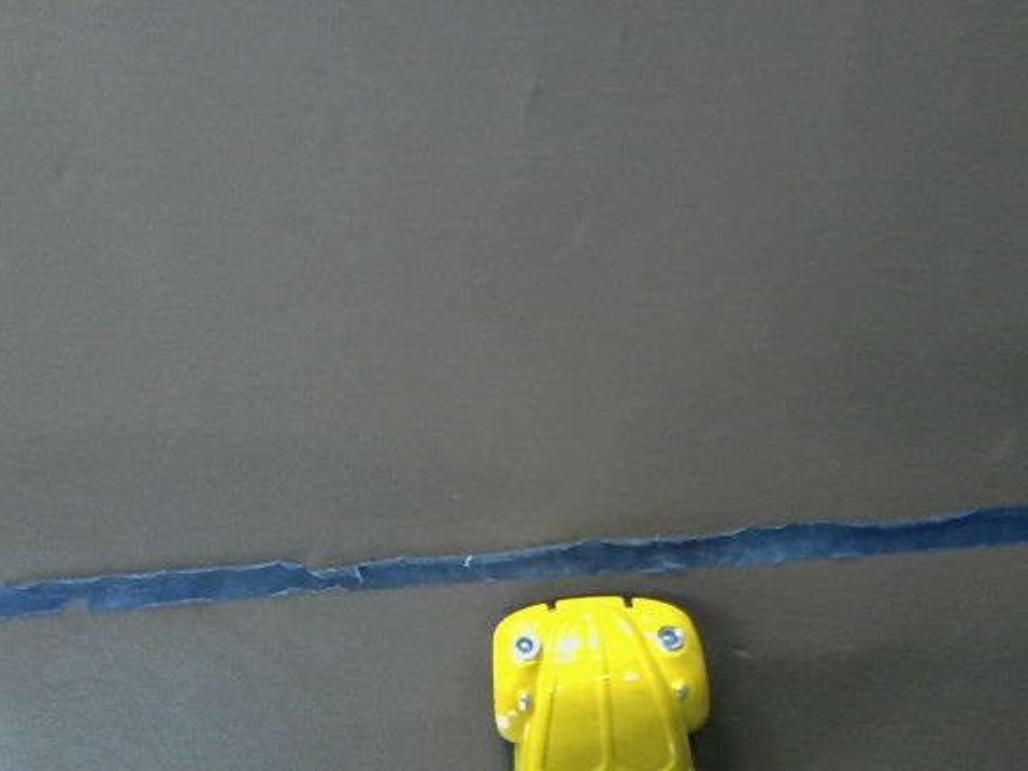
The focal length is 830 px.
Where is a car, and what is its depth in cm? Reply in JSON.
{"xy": [603, 689], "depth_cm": 17.4}
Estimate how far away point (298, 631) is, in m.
0.201
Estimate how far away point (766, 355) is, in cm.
18.4
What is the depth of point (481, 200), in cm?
17.8
